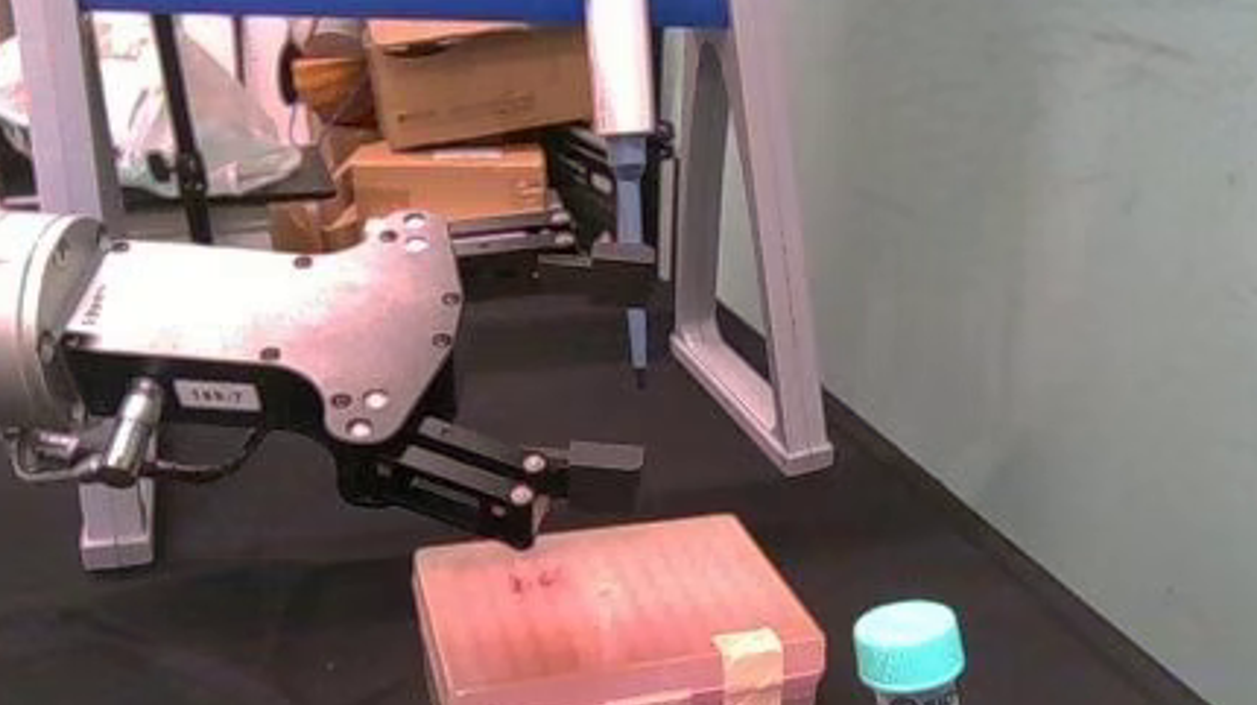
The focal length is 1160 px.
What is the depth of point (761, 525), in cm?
51.6
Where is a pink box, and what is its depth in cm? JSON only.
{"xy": [577, 639], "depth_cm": 34.6}
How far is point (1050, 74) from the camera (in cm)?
96.9
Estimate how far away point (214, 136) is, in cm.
117.7
